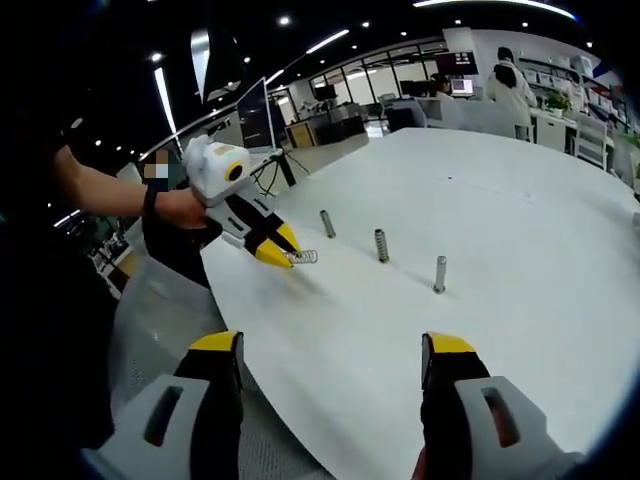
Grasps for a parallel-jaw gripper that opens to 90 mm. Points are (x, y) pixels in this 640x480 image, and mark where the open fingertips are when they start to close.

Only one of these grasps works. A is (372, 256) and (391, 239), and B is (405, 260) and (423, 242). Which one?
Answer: A

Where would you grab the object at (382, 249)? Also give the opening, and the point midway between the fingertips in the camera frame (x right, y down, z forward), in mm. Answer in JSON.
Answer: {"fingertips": [[366, 244], [398, 251]], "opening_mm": 53, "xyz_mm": [79, 5, 311]}

